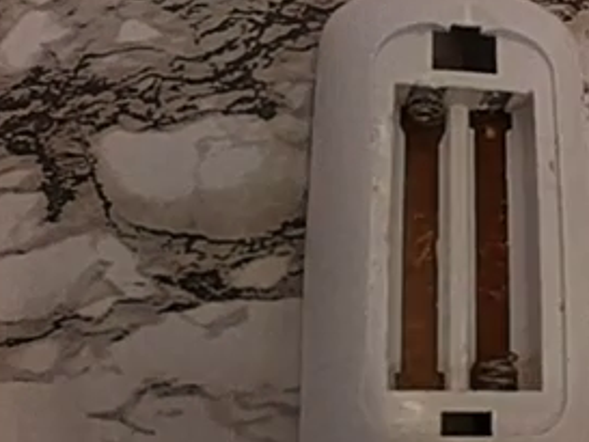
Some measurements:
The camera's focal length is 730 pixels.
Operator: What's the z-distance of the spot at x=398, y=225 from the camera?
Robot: around 10.5cm
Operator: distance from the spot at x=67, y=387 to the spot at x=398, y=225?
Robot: around 6.1cm
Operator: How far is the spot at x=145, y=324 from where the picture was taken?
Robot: around 12.0cm
